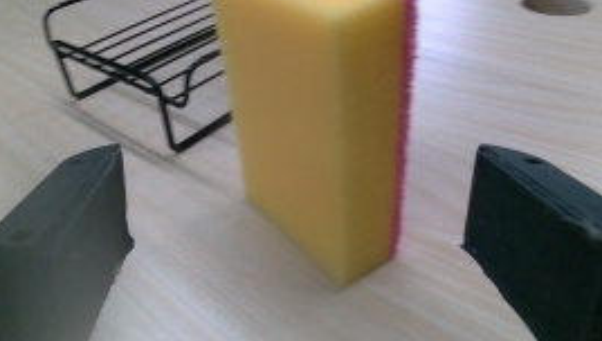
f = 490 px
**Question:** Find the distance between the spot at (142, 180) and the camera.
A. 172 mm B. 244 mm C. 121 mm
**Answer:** B

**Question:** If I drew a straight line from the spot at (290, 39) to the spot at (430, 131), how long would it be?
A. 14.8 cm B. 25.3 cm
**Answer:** A

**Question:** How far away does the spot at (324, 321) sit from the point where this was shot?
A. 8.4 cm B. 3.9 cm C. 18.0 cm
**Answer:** C

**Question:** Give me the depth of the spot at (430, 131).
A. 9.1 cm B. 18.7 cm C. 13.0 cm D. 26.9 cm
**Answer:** D

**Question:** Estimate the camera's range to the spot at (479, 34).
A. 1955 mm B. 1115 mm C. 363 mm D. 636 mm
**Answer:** C

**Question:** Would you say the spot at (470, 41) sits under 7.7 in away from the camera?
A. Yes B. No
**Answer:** B

